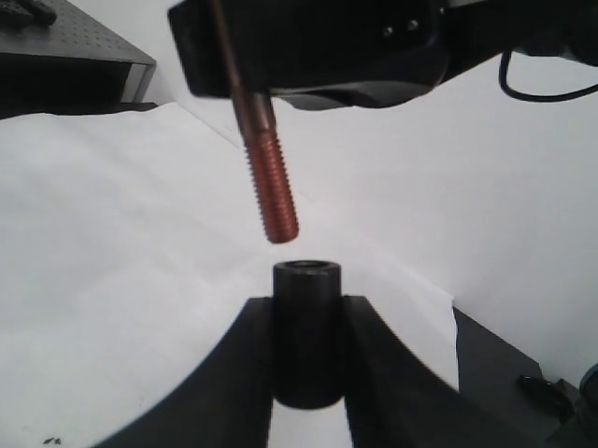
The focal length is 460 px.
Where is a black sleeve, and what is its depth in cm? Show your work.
Pixel: (307, 336)
Edges: (307, 260), (310, 409)
Apparent size = √((310 − 307)² + (409 − 260)²) = 149 px
True size ≈ 3.5 cm
Distance = focal length × true size / apparent size = 460 × 3.5 / 149 = 10.8 cm
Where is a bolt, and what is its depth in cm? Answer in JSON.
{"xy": [271, 176], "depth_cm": 11.1}
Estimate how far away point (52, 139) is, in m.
0.53
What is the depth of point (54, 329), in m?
0.33
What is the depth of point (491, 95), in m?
0.66
